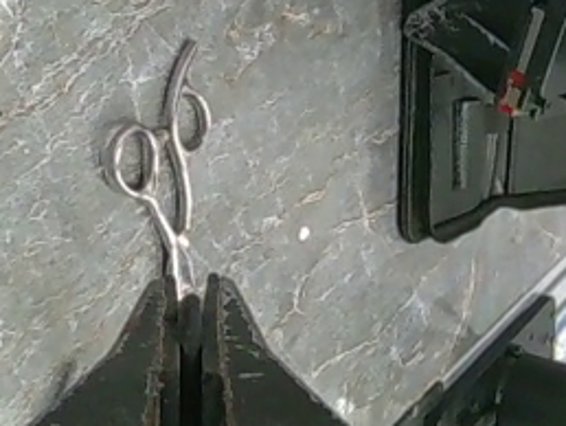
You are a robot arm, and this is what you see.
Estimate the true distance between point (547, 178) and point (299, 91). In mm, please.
I'd say 256 millimetres.

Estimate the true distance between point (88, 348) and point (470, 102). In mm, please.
I'd say 284 millimetres.

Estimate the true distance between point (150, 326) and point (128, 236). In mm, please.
I'd say 207 millimetres.

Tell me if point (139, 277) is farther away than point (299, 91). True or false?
False.

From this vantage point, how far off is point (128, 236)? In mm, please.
Depth: 319 millimetres.

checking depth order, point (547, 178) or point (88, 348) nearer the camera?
Point (88, 348), I think.

